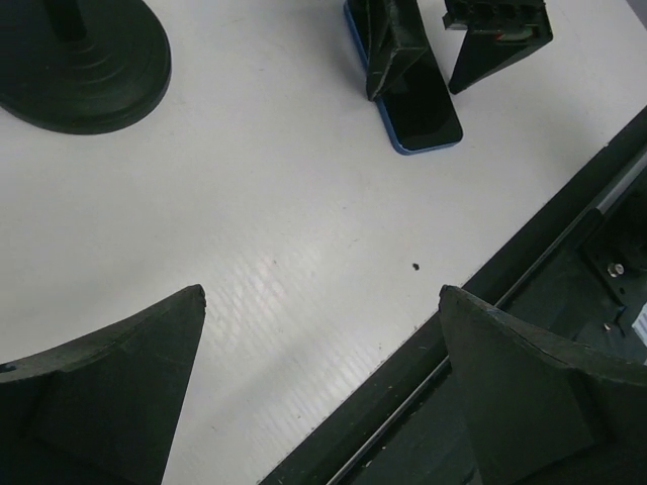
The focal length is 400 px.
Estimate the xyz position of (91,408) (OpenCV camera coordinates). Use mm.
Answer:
(-47, 32, 78)

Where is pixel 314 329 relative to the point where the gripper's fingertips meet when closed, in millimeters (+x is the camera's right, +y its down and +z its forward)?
(-6, 37, 116)

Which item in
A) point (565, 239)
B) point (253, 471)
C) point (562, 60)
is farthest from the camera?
point (562, 60)

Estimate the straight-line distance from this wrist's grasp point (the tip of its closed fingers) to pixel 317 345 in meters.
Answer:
0.124

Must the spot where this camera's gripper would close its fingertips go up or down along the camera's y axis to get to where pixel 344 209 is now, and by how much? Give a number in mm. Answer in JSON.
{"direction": "up", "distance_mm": 46}

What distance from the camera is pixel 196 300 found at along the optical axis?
140 mm

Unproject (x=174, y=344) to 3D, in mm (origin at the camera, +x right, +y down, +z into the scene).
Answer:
(-46, 29, 119)

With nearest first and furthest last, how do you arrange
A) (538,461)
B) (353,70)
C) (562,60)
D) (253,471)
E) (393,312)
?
1. (538,461)
2. (253,471)
3. (393,312)
4. (353,70)
5. (562,60)

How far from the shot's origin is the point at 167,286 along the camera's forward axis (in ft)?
0.783

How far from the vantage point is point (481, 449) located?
110 mm

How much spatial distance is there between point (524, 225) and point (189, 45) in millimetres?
313

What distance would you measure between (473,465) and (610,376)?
0.850ft

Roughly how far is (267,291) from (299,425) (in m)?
0.087

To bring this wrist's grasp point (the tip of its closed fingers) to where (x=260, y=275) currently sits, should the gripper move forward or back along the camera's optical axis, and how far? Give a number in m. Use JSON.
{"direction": "forward", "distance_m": 0.111}

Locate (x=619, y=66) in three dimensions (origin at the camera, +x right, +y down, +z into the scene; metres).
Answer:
(0.351, -0.219, 0.470)

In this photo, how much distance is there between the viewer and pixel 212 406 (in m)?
0.233

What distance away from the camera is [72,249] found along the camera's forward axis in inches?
8.86

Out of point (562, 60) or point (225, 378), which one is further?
point (562, 60)

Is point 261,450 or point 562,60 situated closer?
point 261,450

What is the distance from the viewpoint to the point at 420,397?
281 mm

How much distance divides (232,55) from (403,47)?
4.92 inches

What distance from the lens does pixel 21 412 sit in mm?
61

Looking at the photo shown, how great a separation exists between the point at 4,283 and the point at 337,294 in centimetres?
19.2

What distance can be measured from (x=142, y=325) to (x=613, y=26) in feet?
2.058

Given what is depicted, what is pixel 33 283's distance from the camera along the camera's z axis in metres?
0.215

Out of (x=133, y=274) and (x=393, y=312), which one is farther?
(x=393, y=312)

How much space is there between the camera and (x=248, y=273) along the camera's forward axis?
258 millimetres
